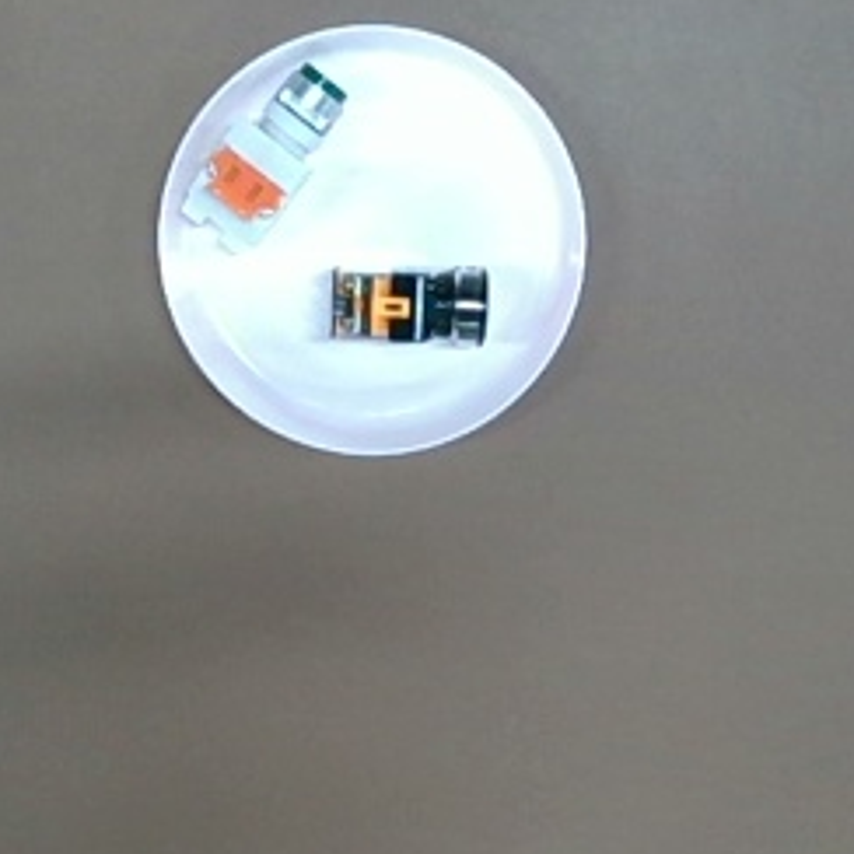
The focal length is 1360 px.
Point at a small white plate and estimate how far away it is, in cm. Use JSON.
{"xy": [446, 169], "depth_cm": 59.2}
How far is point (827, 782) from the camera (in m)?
0.633
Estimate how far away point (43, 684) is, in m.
0.638
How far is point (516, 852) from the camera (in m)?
0.644
